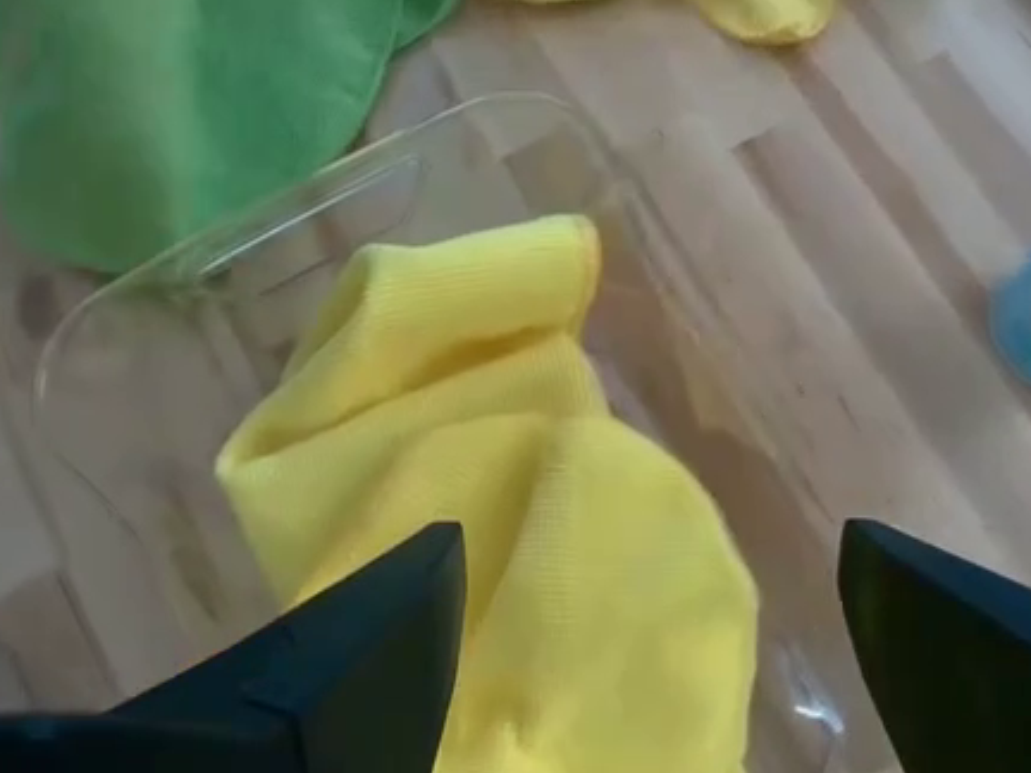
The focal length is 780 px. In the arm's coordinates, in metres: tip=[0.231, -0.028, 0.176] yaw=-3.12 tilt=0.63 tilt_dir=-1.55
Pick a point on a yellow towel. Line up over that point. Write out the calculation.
Yellow towel: pixel (531, 537)
Where the gripper would land: (626, 594)
Gap right in the image: about -0.026 m
Gap up in the image: about 0.015 m
Image right, in the arm's axes = (cos(yaw), sin(yaw)) = (cos(-3.12), sin(-3.12)) = (-1.000, -0.022)
Image up, in the arm's axes = (-sin(yaw), cos(yaw)) = (0.022, -1.000)
Move = gap right * image right + gap up * image up = -0.026 * (-1.000, -0.022) + 0.015 * (0.022, -1.000) = (0.026, -0.014) m
New position = tip + move = (0.231, -0.028) + (0.026, -0.014) = (0.257, -0.042) m
Length of the move = sqrt(0.026^2 + (-0.014)^2) = 0.030 m
Lined up to begin with (within 0.02 m)? 0.030 >= 0.02, so no
